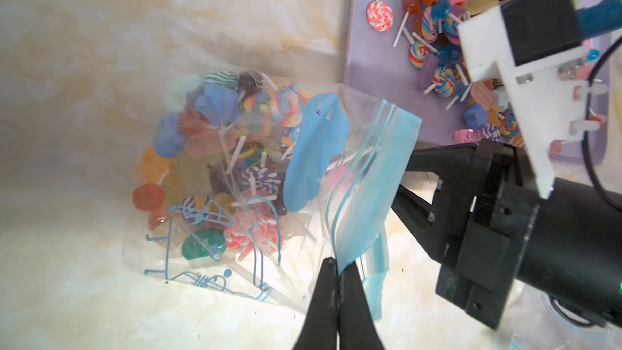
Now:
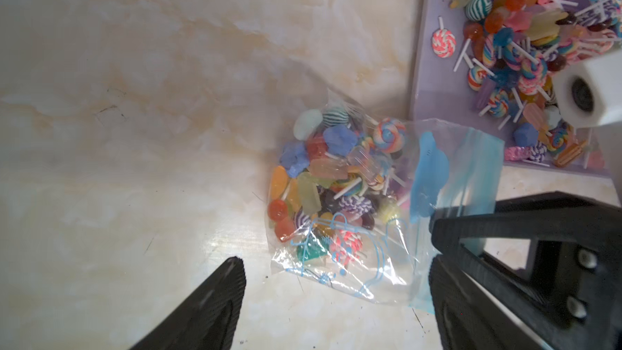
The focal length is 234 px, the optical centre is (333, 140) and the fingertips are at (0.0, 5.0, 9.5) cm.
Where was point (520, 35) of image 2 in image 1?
[460, 8]
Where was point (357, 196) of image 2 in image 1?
[257, 167]
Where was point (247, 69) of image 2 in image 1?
[140, 30]
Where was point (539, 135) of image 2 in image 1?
[490, 117]
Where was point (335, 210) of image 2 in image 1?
[235, 189]
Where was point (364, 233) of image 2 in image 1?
[275, 218]
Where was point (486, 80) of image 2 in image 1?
[428, 56]
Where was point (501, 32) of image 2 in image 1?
[438, 3]
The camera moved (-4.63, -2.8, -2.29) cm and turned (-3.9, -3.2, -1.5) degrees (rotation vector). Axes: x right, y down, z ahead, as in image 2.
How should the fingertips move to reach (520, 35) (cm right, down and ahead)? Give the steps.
In image 1: (460, 8)
Lens distortion: small
Without the rotation = (460, 8) rotated by (3.9, 3.2, 1.5) degrees = (487, -15)
Disparity in y = -15 − 35 = -50 px
Pixels from centre = -15 − 140 = -155 px
Depth = (focal length × move down − pixels from centre × move ahead) ÷ disparity = (234 × (-2.8) − (-155) × (-2.29)) ÷ (-50) = (-655.2 − 354.95) ÷ (-50) = -1010.15 ÷ (-50) = 20.2 cm
Right of the camera ≈ 16.2 cm
Down from the camera ≈ -8.5 cm
Offset = (right, down, depth) − fingertips = (16.2, -8.5, 20.2) − (0.0, 5.0, 9.5) = (16.2, -13.5, 10.7) cm
Would closing now pinch that exact spot? no
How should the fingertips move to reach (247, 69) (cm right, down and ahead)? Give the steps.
In image 1: (140, 30)
Lens distortion: small
Without the rotation = (140, 30) rotated by (3.9, 3.2, 1.5) degrees = (158, 10)
Disparity in x = 158 − 247 = -89 px
Pixels from centre = 158 − 333 = -175 px
Depth = (focal length × move right − pixels from centre × move ahead) ÷ disparity = (234 × (-4.63) − (-175) × (-2.29)) ÷ (-89) = (-1083.42 − 400.75) ÷ (-89) = -1484.17 ÷ (-89) = 16.7 cm
Right of the camera ≈ -6.1 cm
Down from the camera ≈ -4.7 cm
Offset = (right, down, depth) − fingertips = (-6.1, -4.7, 16.7) − (0.0, 5.0, 9.5) = (-6.1, -9.7, 7.2) cm
Would closing now pinch that exact spot? no
